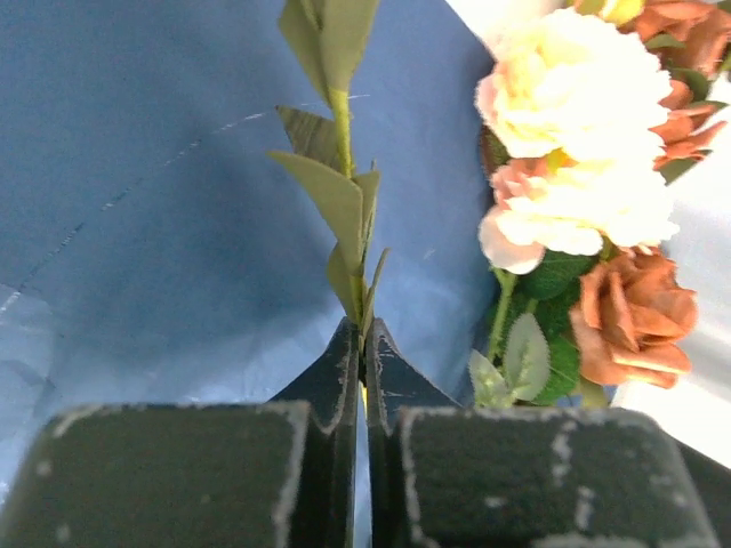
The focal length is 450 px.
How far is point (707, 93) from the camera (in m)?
0.212
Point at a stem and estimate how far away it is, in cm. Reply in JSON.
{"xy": [506, 279], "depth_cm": 20.6}
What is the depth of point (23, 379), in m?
0.098
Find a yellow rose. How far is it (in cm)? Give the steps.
Position in the image: (577, 86)
Endpoints: (483, 79), (670, 89)
Span in pixels = √((670 - 483)² + (89 - 79)²) = 187 px
Real span ≈ 6.5 cm
Depth = focal length × real span / span in pixels = 450 × 6.5 / 187 = 15.6 cm
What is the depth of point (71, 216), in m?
0.094
